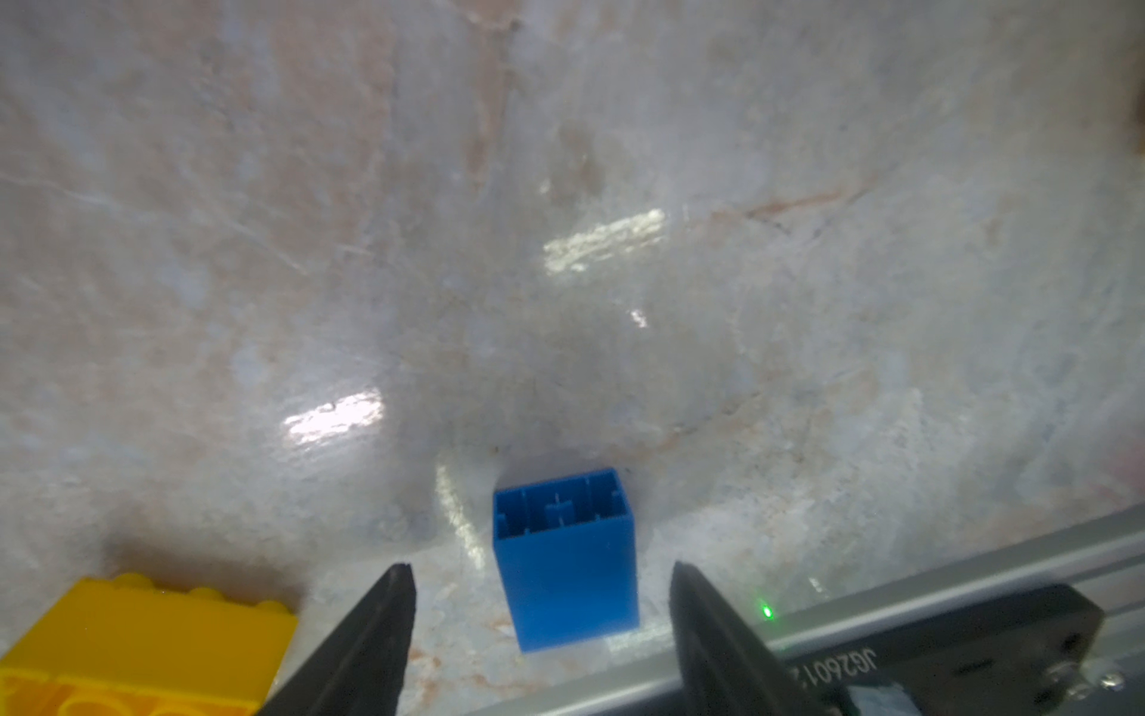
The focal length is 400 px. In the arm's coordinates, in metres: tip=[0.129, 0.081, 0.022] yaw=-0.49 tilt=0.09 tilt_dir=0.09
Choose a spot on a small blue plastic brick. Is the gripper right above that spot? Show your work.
Small blue plastic brick: at (568, 571)
Going straight down, the gripper lands at: (538, 586)
Gap right in the image ≈ 0.006 m
Gap up in the image ≈ 0.006 m
Image right, in the arm's axes = (cos(yaw), sin(yaw)) = (cos(-0.49), sin(-0.49)) = (0.882, -0.471)
Image up, in the arm's axes = (-sin(yaw), cos(yaw)) = (0.471, 0.882)
Move = gap right × image right + gap up × image up = 0.006 × (0.882, -0.471) + 0.006 × (0.471, 0.882) = (0.008, 0.002) m
Goal = tip + move = (0.129, 0.081) + (0.008, 0.002) = (0.137, 0.083) m
Distance to move = √(0.008² + 0.002²) = 0.008 m
Lined up (within 0.02 m)? 0.008 < 0.02, so yes
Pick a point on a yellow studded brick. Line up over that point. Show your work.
Yellow studded brick: at (141, 645)
Going straight down, the gripper lands at: (538, 586)
Gap right in the image ≈ -0.087 m
Gap up in the image ≈ -0.005 m
Image right, in the arm's axes = (cos(yaw), sin(yaw)) = (cos(-0.49), sin(-0.49)) = (0.882, -0.471)
Image up, in the arm's axes = (-sin(yaw), cos(yaw)) = (0.471, 0.882)
Move = gap right × image right + gap up × image up = -0.087 × (0.882, -0.471) + (-0.005) × (0.471, 0.882) = (-0.079, 0.037) m
Goal = tip + move = (0.129, 0.081) + (-0.079, 0.037) = (0.050, 0.118) m
Distance to move = √((-0.079)² + 0.037²) = 0.087 m
Already lined up (within 0.02 m)? 0.087 ≥ 0.02, so no
